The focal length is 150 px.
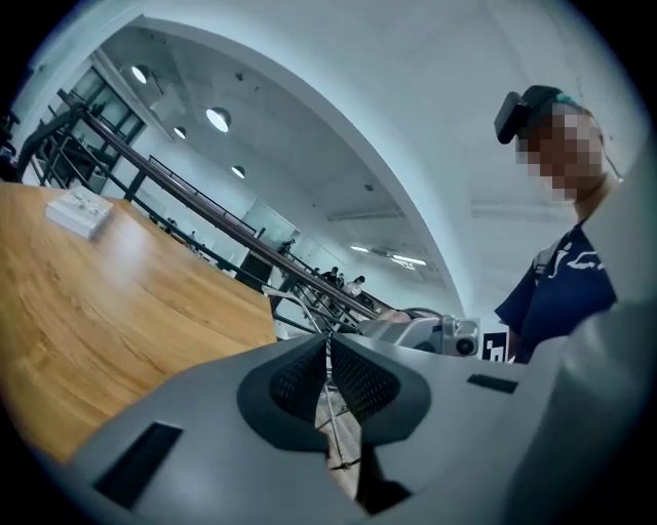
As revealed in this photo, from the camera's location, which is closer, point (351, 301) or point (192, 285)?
point (192, 285)

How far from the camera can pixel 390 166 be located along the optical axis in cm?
120.6

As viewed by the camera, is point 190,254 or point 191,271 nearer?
point 191,271

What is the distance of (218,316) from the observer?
419mm

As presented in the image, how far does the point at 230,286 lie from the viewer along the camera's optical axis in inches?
26.12

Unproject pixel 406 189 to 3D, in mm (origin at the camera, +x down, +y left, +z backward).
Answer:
(-690, -768, -1334)

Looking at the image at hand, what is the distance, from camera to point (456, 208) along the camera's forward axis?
6.194ft

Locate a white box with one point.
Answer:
(79, 212)

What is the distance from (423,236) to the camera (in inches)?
69.74

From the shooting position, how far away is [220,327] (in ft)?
1.25

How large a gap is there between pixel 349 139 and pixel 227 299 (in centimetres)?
146.9

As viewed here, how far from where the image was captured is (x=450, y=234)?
1.90m

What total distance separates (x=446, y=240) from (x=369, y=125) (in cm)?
176.9

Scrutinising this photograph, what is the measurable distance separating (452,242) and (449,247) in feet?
0.41

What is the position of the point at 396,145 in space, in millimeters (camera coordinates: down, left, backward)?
(-1099, -667, -1206)

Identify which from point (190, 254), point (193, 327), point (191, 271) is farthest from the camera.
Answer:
point (190, 254)

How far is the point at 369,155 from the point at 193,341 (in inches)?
63.20

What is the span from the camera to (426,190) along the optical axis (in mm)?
1489

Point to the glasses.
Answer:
(335, 436)
